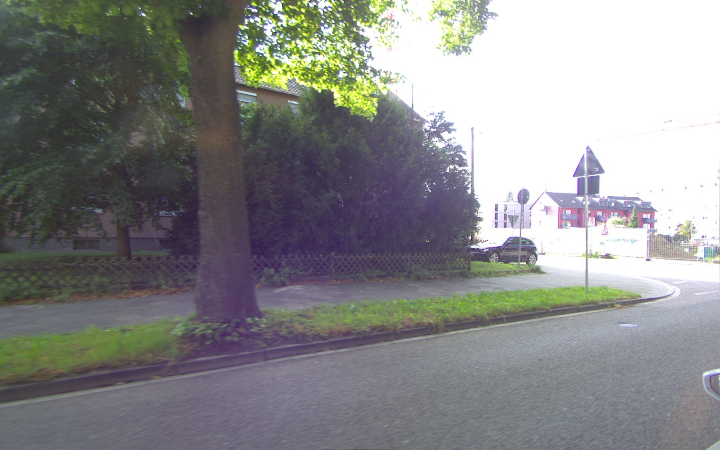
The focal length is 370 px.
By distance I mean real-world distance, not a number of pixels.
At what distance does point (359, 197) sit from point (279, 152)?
112 inches

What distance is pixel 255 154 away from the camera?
33.7 ft

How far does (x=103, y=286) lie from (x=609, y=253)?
28.8 meters

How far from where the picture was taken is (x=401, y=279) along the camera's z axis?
402 inches

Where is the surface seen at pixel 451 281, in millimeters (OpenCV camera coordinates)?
(2470, 1437, 10251)

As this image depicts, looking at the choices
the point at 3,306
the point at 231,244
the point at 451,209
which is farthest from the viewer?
the point at 451,209

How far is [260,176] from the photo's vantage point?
416 inches

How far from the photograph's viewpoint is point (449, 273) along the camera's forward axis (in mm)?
11618

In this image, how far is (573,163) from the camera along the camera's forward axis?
30.9ft

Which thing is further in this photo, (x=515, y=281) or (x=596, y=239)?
(x=596, y=239)

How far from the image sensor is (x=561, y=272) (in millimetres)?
13458

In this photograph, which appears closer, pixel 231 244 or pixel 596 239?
pixel 231 244

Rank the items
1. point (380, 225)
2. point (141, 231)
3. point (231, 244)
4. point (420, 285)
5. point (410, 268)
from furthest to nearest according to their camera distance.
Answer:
point (141, 231), point (380, 225), point (410, 268), point (420, 285), point (231, 244)

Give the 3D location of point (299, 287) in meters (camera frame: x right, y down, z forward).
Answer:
(-1.48, 1.33, 8.65)

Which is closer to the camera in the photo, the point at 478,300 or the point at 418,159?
the point at 478,300

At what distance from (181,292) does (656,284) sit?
529 inches

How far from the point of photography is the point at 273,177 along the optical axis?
1095 cm

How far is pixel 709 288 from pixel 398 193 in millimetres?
9414

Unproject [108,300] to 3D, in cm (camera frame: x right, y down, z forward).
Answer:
(-475, 130, 690)

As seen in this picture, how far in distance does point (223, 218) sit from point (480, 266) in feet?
34.9

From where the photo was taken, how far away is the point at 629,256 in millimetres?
23657

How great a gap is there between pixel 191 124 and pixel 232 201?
1.05 meters

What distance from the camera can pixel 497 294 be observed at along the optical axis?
7926 millimetres
